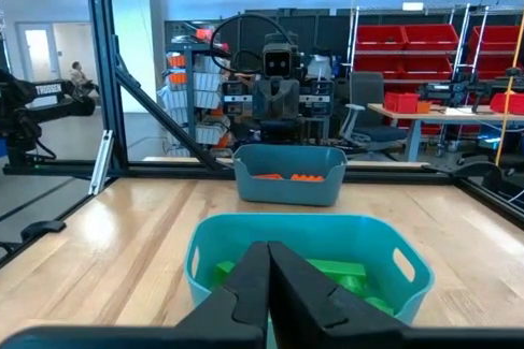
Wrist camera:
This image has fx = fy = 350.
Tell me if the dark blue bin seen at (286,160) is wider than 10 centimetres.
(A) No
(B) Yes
B
